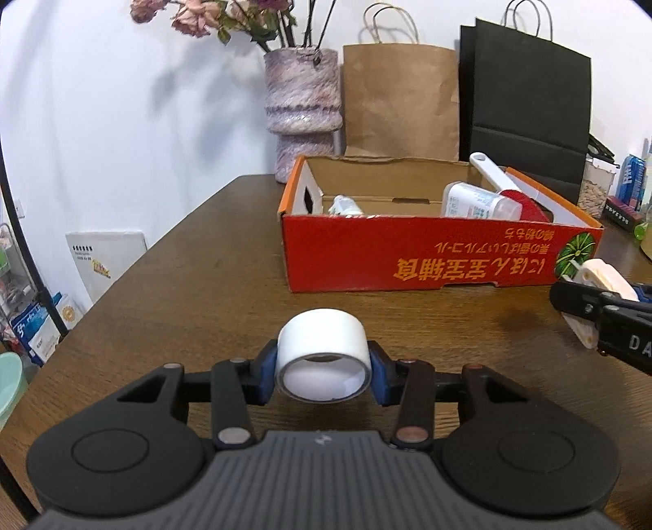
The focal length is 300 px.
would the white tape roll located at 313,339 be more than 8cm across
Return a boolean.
False
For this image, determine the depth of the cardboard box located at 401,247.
From where the picture was taken, the cardboard box located at 401,247 is about 22.6cm away.
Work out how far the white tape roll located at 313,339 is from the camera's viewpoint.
Measured from the camera, the white tape roll located at 313,339 is 12.2cm away.
